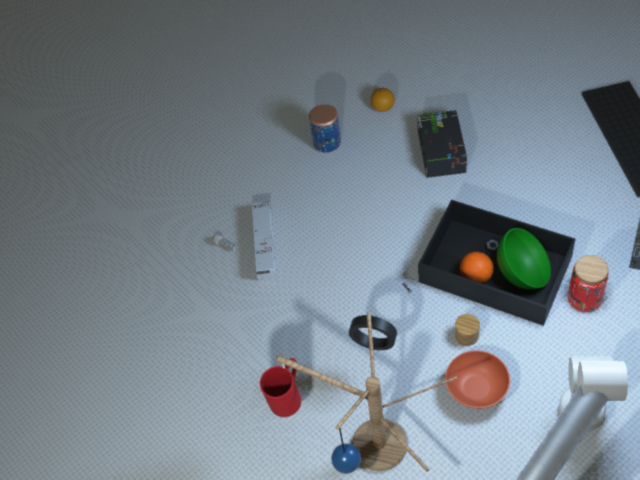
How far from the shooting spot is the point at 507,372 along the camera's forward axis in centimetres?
203.2

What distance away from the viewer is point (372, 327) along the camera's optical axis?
6.387 feet

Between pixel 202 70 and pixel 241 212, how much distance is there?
53.1 centimetres

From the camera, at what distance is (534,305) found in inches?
82.35

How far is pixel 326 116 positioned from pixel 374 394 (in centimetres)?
87.0

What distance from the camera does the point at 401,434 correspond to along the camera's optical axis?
200.7cm

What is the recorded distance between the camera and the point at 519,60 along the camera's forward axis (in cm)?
262.2

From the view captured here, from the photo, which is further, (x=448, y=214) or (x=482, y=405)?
(x=448, y=214)

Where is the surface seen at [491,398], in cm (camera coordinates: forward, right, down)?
(204.1, 36.3, 33.5)

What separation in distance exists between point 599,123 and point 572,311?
0.561 meters

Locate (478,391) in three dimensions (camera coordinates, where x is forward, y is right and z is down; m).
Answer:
(2.058, 0.338, 0.323)

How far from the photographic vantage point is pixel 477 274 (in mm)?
2162

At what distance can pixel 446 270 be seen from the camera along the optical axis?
224.6cm

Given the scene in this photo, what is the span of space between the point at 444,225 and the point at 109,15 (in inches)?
50.65

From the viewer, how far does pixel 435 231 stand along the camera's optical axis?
2225 mm

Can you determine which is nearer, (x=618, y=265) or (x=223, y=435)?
(x=223, y=435)
